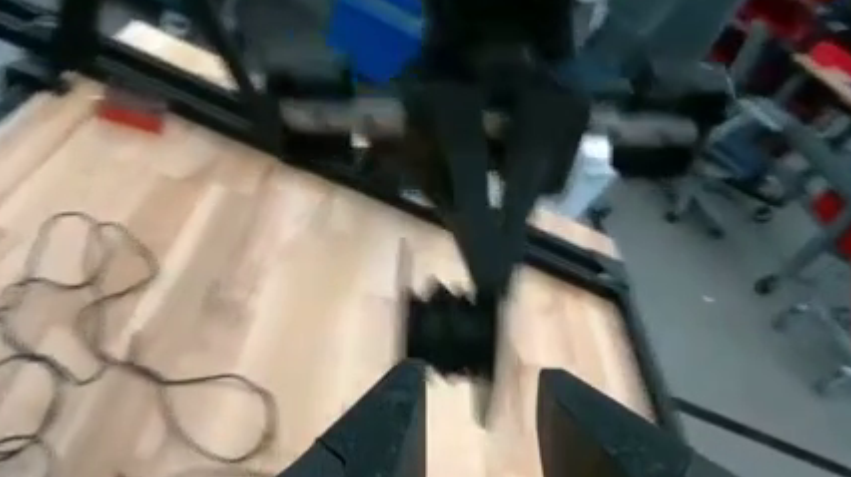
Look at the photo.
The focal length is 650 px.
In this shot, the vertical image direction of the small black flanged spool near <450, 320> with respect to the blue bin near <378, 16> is down.
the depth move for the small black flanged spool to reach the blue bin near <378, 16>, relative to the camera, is farther
